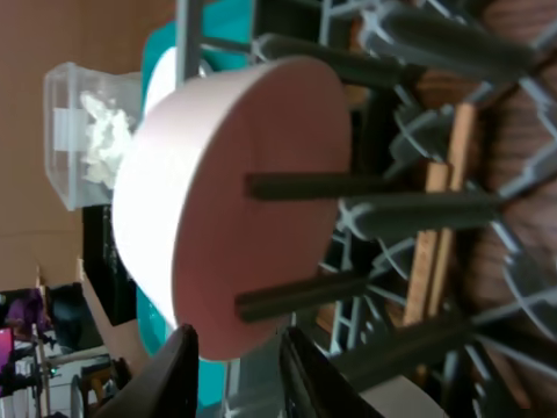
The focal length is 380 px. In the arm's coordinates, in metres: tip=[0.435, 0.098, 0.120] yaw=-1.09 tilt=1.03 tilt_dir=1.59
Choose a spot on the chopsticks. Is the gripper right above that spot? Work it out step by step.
Chopsticks: at (424, 265)
Spot straight below the gripper: (470, 283)
Offset right in the picture ~ -0.007 m
Offset up in the picture ~ 0.010 m
Picture right, in the arm's axes = (cos(yaw), sin(yaw)) = (cos(-1.09), sin(-1.09)) = (0.462, -0.887)
Picture up, in the arm's axes = (-sin(yaw), cos(yaw)) = (0.887, 0.462)
Move = offset right * picture right + offset up * picture up = -0.007 * (0.462, -0.887) + 0.010 * (0.887, 0.462) = (0.006, 0.011) m
Target = tip + move = (0.435, 0.098) + (0.006, 0.011) = (0.441, 0.109) m
Length of the move = sqrt(0.006**2 + 0.011**2) = 0.013 m
Lined up (within 0.02 m)? 0.013 < 0.02, so yes
